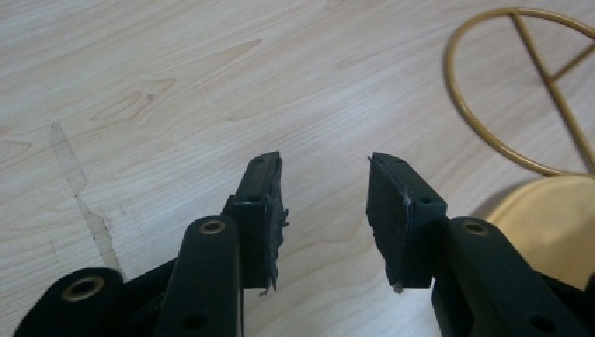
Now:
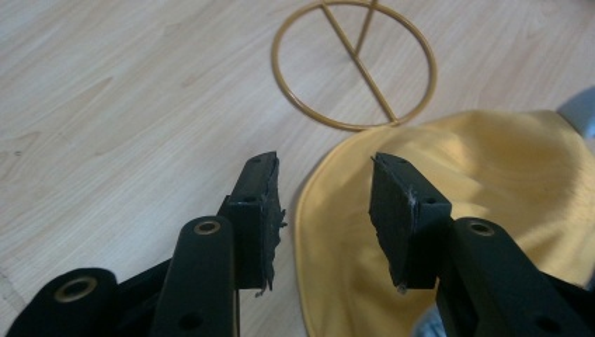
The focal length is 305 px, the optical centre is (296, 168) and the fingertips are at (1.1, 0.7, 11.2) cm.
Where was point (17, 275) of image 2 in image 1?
[119, 232]
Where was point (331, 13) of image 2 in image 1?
[524, 24]
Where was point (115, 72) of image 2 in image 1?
[266, 35]
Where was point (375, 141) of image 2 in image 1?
[588, 195]
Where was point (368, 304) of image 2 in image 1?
out of view
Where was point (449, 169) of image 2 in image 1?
out of view
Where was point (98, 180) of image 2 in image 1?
[225, 148]
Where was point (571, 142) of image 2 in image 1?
out of view
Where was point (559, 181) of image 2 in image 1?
out of view
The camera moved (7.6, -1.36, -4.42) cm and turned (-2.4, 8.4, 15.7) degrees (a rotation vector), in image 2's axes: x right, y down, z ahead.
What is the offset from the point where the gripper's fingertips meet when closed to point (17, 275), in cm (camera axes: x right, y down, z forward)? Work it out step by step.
Match in image 1: (119, 232)
Lens distortion: small
With the camera's turn undone = (119, 232) rotated by (2.4, -8.4, -15.7) degrees = (82, 280)
Parallax in x = 82 - 17 = 65 px
Pixels from centre = 82 - 296 = -214 px
Depth = (focal length × move right - pixels from centre × move ahead) / parallax = (305 × 7.6 - (-214) × (-4.42)) / 65 = (2318 - 945.88) / 65 = 1372.12 / 65 = 21.1 cm
Right of the camera ≈ -19.5 cm
Down from the camera ≈ 7.5 cm
From the fingertips = (right, down, depth) - fingertips = (-19.5, 7.5, 21.1) - (1.1, 0.7, 11.2) = (-20.6, 6.8, 9.9) cm
Between the fingers? no
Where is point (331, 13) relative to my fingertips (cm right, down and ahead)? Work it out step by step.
Match in image 1: (524, 24)
Lens distortion: small
With the camera's turn undone = (524, 24) rotated by (2.4, -8.4, -15.7) degrees = (421, -27)
Parallax in x = 421 - 331 = 90 px
Pixels from centre = 421 - 296 = 125 px
Depth = (focal length × move right - pixels from centre × move ahead) / parallax = (305 × 7.6 - 125 × (-4.42)) / 90 = (2318 - (-552.5)) / 90 = 2870.5 / 90 = 31.9 cm
Right of the camera ≈ 3.8 cm
Down from the camera ≈ -16.3 cm
From the fingertips = (right, down, depth) - fingertips = (3.8, -16.3, 31.9) - (1.1, 0.7, 11.2) = (2.7, -17.0, 20.7) cm
Between the fingers? no
